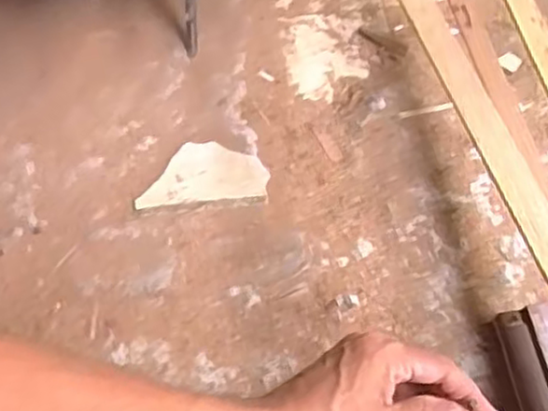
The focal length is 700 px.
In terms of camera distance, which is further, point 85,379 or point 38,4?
point 38,4

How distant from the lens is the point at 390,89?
1.207m

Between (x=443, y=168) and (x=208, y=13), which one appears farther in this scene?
(x=208, y=13)

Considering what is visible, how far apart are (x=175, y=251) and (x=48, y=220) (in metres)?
0.206

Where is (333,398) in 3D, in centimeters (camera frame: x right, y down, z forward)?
(3.1, 10.1, 36.7)

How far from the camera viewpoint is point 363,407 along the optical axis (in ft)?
1.203

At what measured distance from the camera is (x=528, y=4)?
0.920 meters

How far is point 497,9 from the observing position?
4.355 ft

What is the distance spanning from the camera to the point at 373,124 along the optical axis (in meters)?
1.169

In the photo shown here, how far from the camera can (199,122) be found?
1.150 m

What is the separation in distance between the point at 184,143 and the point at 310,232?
24.9cm

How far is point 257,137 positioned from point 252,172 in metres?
0.080

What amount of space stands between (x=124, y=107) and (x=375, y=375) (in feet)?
2.930

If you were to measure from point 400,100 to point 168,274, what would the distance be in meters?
0.491

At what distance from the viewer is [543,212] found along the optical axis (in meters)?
0.636

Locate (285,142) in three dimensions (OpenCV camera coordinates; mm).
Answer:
(19, -104, 1158)

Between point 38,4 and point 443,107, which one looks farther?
point 38,4

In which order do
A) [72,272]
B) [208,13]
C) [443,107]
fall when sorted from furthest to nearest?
1. [208,13]
2. [443,107]
3. [72,272]

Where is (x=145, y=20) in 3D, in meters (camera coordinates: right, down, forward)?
(-0.232, -0.334, 1.268)

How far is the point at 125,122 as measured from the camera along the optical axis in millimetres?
1159

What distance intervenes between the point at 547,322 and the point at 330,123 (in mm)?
469

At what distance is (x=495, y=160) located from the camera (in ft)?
2.202

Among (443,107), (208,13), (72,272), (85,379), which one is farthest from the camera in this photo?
(208,13)
